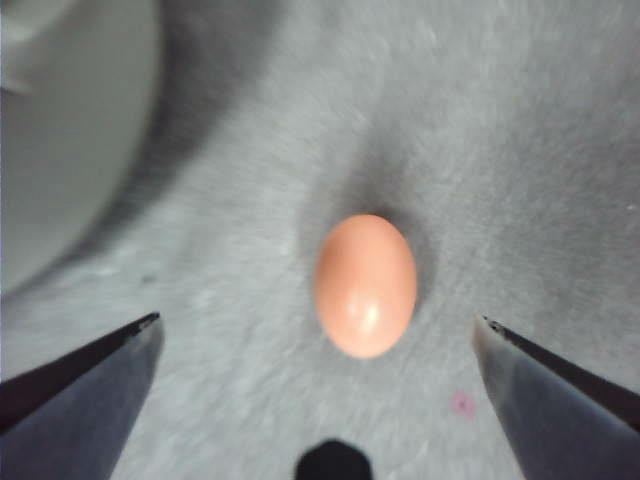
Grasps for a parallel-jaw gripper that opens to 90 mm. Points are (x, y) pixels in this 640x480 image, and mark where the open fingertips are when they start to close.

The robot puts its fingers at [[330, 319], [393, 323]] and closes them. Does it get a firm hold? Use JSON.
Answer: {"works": false, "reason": "too_narrow"}

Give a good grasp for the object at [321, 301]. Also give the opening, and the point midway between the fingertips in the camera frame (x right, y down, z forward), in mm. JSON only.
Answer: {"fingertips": [[294, 286], [438, 287]], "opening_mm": 65, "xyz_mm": [17, 22, 203]}

